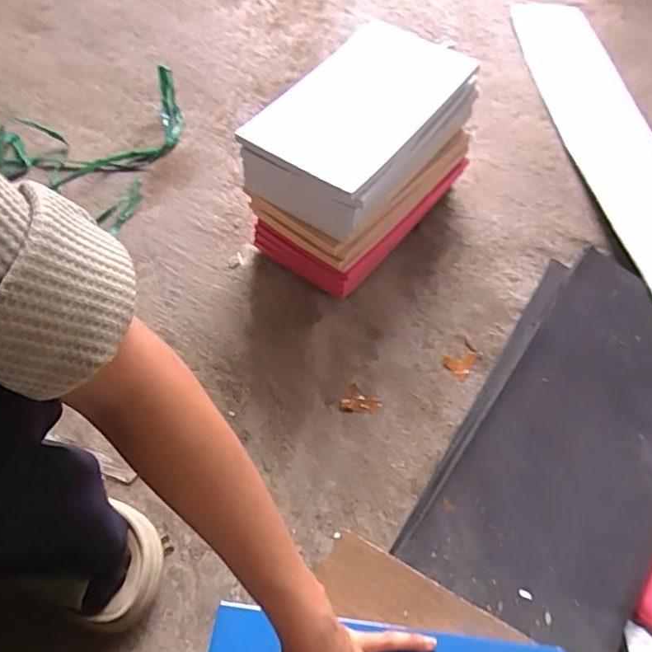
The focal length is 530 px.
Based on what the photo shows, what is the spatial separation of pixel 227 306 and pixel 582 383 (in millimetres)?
440

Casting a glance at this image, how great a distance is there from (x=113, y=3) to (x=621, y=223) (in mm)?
1055

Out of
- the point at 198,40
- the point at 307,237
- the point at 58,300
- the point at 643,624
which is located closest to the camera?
the point at 58,300

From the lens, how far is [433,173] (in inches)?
28.85

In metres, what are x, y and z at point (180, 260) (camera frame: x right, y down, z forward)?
(-0.198, -0.087, 0.746)

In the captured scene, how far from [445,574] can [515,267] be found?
443mm

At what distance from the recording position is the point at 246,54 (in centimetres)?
101.5

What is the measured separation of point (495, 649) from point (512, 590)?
0.067m

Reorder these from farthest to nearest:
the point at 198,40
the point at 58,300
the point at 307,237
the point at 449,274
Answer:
the point at 198,40 > the point at 449,274 > the point at 307,237 > the point at 58,300

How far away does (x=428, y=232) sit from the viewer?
0.782 metres

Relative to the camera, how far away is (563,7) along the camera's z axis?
1119 millimetres

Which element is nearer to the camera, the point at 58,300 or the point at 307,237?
the point at 58,300

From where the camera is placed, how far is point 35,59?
3.307 feet

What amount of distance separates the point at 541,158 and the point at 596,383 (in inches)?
17.44

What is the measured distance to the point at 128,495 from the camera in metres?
0.569

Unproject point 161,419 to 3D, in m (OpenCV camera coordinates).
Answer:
(-0.083, 0.048, 0.273)

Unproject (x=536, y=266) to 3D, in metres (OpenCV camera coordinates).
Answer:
(0.297, -0.083, 0.737)

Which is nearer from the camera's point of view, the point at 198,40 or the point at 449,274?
the point at 449,274

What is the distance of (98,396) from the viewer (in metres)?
0.267

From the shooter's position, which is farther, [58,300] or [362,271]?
[362,271]

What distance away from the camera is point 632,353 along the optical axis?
588 millimetres

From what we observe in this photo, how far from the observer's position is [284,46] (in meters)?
1.043

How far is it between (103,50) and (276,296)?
670mm
